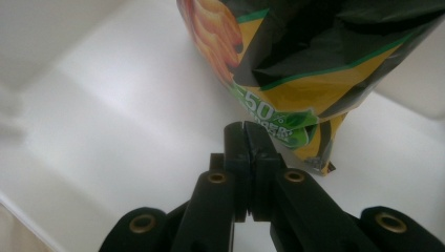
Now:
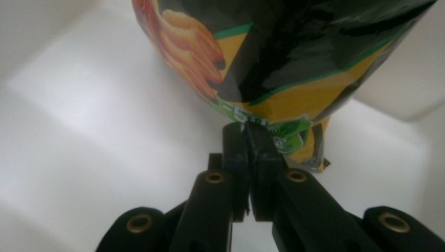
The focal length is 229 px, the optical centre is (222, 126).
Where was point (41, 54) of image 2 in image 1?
[86, 39]
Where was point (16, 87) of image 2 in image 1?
[63, 69]
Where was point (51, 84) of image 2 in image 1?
[94, 67]
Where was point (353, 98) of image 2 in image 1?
[379, 94]
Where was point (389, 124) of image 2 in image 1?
[415, 121]
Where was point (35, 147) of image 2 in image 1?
[78, 123]
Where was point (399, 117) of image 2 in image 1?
[426, 115]
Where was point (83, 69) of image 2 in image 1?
[122, 55]
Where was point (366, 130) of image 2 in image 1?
[391, 126]
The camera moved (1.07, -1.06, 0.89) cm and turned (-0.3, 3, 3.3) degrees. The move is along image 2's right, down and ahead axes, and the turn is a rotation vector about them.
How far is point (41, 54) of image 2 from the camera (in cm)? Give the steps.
Match in image 1: (86, 39)
Lens distortion: small
Corrected for the turn = (86, 39) rotated by (0.3, -3, -3.3) degrees = (64, 43)
Parallax in x = 64 - 41 = 23 px
Pixels from centre = 64 - 222 = -158 px
Depth = (focal length × move right - pixels from centre × move ahead) / parallax = (229 × 1.07 - (-158) × 0.89) / 23 = (245.03 - (-140.62)) / 23 = 385.65 / 23 = 16.8 cm
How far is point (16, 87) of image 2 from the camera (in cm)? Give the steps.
Match in image 1: (63, 69)
Lens distortion: small
Corrected for the turn = (63, 69) rotated by (0.3, -3, -3.3) degrees = (41, 75)
Parallax in x = 41 - 16 = 25 px
Pixels from centre = 41 - 222 = -181 px
Depth = (focal length × move right - pixels from centre × move ahead) / parallax = (229 × 1.07 - (-181) × 0.89) / 25 = (245.03 - (-161.09)) / 25 = 406.12 / 25 = 16.2 cm
